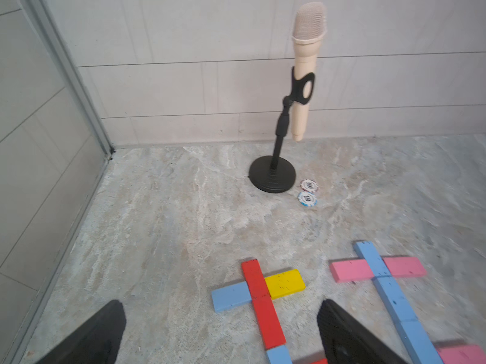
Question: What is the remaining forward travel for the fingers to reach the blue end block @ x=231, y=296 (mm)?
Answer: 153

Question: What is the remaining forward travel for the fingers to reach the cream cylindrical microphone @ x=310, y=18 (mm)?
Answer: 301

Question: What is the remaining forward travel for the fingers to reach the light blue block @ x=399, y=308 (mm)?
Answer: 138

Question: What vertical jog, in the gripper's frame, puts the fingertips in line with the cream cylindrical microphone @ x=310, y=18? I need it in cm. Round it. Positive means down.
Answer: -16

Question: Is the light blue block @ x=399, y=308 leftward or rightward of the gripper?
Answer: right

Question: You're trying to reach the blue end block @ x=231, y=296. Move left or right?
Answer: right

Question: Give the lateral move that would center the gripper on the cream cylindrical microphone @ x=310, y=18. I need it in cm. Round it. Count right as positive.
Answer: +13

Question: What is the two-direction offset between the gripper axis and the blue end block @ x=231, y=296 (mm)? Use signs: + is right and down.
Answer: [+15, +197]

